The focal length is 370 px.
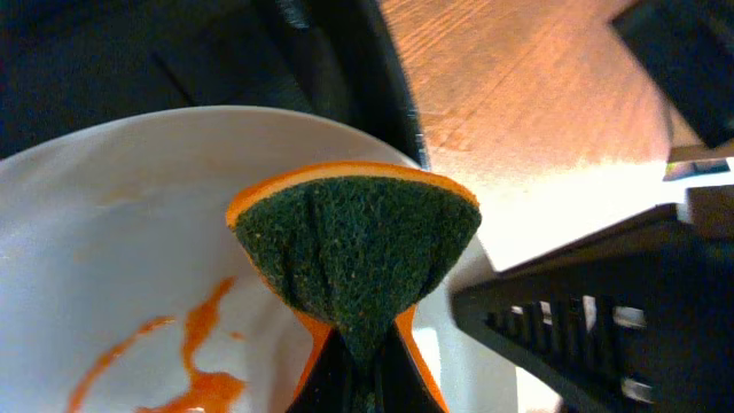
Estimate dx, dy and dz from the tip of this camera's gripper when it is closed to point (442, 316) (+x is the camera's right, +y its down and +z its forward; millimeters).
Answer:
(32, 11, 59)

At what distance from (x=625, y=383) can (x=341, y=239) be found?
9.3 cm

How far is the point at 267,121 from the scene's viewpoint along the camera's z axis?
0.344 ft

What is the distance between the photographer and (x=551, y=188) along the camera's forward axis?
11.06 inches

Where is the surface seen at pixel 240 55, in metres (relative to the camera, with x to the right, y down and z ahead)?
(-0.042, -0.050, 0.123)

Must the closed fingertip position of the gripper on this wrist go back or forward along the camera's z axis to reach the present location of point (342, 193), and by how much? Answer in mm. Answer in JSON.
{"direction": "back", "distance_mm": 18}

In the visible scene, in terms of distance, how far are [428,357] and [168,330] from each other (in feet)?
0.324

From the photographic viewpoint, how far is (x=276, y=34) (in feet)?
0.435

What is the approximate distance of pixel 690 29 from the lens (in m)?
0.081

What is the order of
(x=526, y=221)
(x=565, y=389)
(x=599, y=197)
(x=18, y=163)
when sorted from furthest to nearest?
1. (x=599, y=197)
2. (x=526, y=221)
3. (x=565, y=389)
4. (x=18, y=163)

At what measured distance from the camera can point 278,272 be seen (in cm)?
8.2

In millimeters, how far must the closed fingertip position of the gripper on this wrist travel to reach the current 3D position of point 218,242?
53

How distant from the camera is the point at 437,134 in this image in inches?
7.62

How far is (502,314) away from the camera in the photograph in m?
0.137

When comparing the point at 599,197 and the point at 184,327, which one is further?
the point at 599,197

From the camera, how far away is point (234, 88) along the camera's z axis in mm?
122

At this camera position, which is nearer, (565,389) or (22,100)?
(22,100)

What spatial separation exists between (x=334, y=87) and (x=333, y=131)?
3.6cm

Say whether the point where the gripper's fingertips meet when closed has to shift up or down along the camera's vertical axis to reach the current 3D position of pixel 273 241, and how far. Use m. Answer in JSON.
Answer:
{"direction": "up", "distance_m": 0.026}

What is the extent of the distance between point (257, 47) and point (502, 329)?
13.2cm

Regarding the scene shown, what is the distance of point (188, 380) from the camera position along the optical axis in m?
0.109

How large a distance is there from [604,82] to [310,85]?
0.362m

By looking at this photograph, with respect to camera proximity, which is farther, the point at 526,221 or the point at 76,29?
the point at 526,221

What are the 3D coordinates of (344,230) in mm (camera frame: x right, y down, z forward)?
(-5, 5, 78)

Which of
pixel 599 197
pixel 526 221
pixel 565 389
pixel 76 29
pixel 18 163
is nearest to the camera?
pixel 18 163

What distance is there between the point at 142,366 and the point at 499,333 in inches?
4.50

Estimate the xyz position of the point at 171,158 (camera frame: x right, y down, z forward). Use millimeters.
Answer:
(-51, -13, 97)
